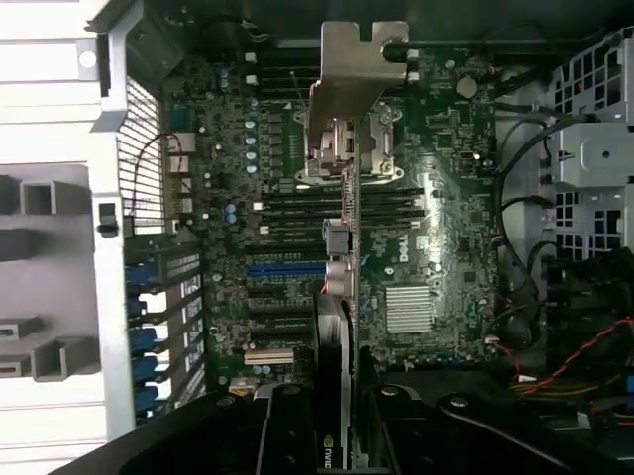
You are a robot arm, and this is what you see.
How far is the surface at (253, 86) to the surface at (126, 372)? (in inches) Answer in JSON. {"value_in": 10}
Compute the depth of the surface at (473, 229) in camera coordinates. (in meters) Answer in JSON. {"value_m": 0.37}
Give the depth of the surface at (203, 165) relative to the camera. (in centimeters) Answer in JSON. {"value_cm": 36}
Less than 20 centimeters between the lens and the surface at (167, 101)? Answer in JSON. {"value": false}
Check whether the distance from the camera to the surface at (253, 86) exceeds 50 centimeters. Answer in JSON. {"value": false}
